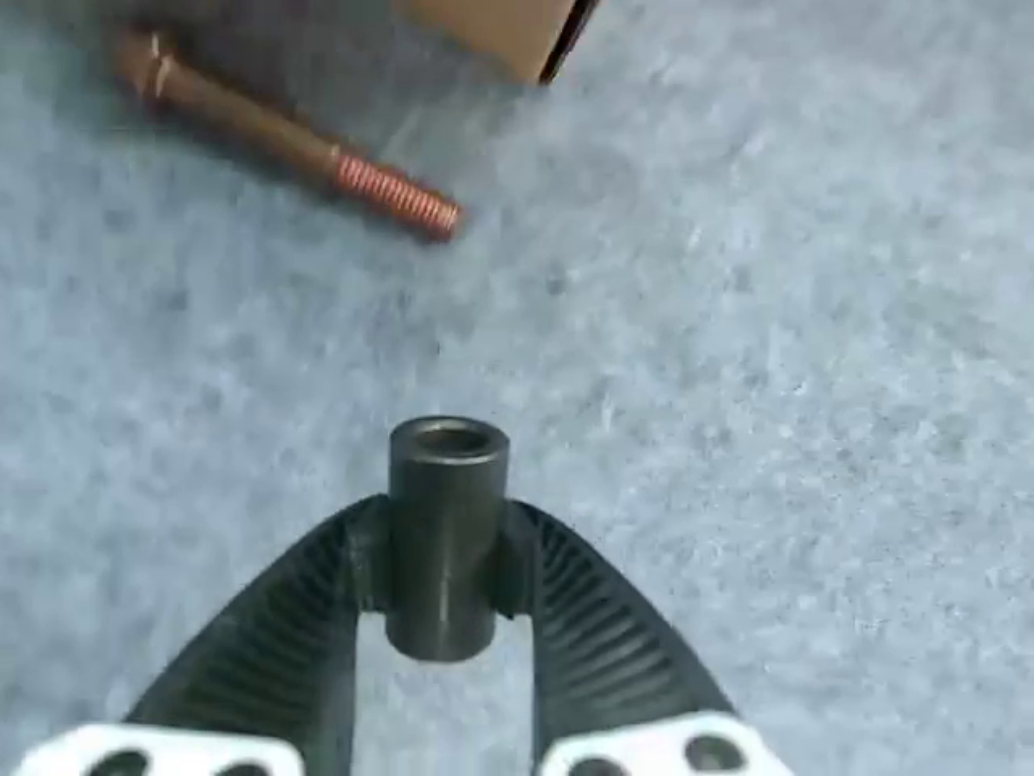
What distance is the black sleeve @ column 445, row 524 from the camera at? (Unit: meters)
0.11 m

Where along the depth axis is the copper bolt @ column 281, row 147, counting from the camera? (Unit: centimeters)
15 cm

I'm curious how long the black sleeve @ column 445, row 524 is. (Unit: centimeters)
4 cm

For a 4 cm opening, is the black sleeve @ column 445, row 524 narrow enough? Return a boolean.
true

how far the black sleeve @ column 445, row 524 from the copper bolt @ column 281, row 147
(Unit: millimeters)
86 mm

